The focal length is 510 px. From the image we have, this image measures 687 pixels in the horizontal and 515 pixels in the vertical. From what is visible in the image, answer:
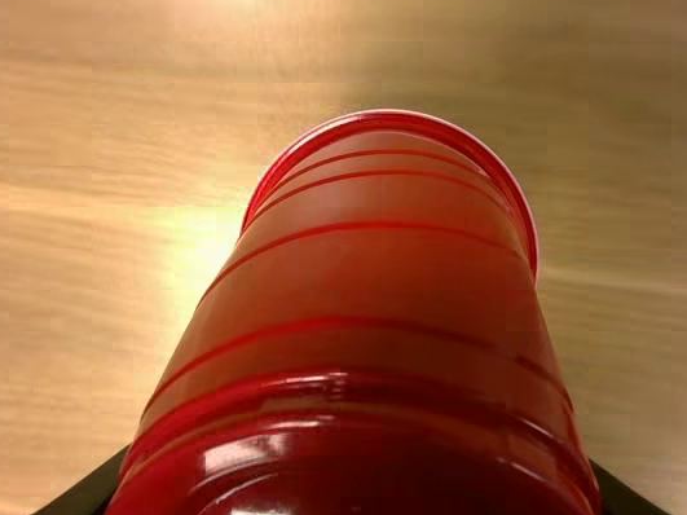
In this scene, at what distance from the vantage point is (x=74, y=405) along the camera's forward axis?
0.25 meters

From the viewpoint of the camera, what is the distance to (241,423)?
52mm

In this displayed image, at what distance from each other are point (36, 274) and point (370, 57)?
0.606 feet

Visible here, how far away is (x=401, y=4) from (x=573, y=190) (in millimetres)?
110

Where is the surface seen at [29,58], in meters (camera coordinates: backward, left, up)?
(-0.220, 0.137, 0.086)

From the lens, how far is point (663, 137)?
0.721 ft

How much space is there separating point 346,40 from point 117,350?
7.07 inches

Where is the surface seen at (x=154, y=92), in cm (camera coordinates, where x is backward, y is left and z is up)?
(-22.1, 8.2, 7.2)

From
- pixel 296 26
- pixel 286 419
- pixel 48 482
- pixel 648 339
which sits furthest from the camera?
pixel 48 482

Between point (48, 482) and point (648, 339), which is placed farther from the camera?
point (48, 482)

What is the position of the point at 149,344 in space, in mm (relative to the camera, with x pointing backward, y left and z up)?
(-245, 94, -43)

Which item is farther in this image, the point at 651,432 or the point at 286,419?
the point at 651,432

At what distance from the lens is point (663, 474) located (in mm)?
252

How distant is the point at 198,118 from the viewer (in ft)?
0.73

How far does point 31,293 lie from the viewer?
24.1 cm

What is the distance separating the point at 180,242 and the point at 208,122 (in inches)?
2.21

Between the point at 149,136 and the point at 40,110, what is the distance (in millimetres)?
50

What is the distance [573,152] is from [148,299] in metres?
0.21

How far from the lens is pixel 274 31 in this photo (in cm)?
21.5

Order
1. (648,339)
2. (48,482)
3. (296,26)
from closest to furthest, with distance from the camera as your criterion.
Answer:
(296,26), (648,339), (48,482)

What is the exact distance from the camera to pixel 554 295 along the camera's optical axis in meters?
0.23

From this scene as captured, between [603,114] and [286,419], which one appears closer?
[286,419]

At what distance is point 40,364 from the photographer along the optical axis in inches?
9.78
